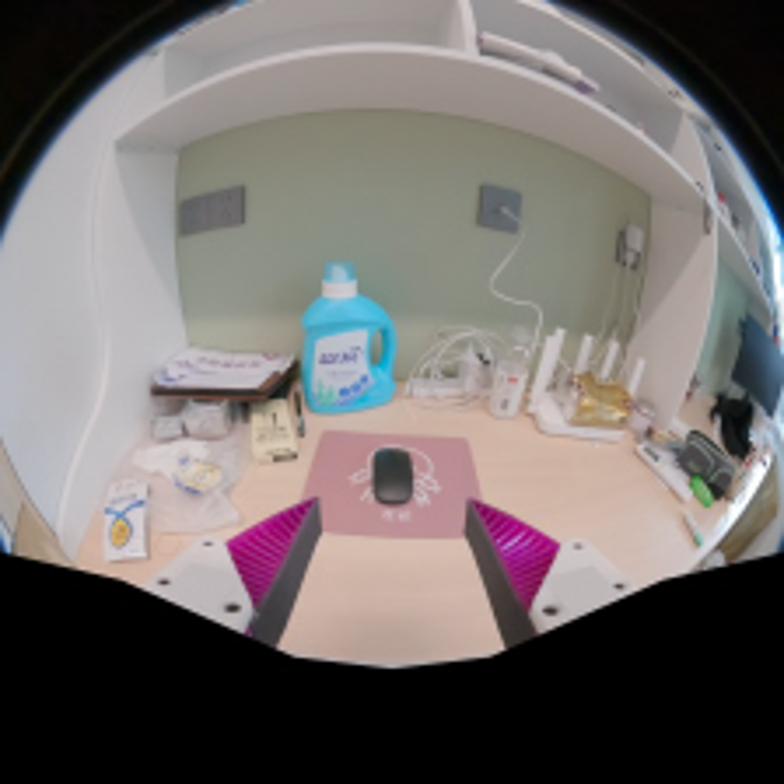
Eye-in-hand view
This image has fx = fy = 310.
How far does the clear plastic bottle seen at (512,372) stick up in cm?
About 14.9 cm
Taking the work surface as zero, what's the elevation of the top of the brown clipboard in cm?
About 8.9 cm
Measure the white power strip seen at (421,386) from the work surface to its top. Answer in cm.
About 3.1 cm
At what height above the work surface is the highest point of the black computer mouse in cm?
About 1.7 cm
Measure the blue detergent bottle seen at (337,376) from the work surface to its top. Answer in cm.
About 26.3 cm
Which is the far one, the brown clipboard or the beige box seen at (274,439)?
The brown clipboard
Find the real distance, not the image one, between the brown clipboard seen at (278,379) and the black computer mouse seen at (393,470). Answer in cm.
About 27.1 cm
